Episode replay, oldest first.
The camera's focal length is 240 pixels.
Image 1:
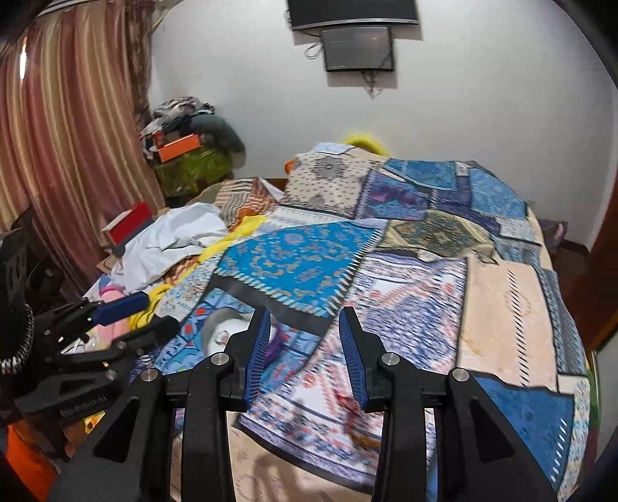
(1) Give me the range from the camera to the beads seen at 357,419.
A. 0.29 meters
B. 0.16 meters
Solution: B.
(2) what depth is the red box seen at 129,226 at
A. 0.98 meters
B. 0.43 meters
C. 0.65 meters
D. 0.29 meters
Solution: A.
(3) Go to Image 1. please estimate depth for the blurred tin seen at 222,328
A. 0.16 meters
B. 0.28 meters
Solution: B.
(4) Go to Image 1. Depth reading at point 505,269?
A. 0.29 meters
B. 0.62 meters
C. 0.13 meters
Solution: A.
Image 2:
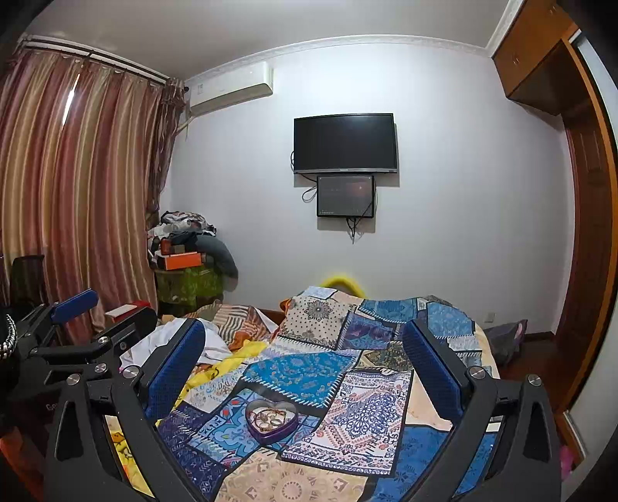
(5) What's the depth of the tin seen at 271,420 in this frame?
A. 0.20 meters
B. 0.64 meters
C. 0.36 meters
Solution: C.
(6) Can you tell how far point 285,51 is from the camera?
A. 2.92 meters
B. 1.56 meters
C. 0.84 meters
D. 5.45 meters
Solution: B.
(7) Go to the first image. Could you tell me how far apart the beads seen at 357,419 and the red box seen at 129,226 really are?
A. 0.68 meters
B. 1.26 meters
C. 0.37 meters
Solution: B.
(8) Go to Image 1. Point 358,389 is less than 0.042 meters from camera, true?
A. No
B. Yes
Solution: A.
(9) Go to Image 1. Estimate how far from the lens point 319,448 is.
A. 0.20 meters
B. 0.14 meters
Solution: B.
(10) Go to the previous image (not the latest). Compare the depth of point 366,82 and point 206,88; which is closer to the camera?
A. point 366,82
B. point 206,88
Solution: A.
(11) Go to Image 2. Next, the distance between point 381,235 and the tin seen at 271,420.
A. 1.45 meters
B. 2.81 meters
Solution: A.
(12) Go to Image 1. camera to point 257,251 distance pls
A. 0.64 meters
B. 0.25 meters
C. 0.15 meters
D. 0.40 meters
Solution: D.
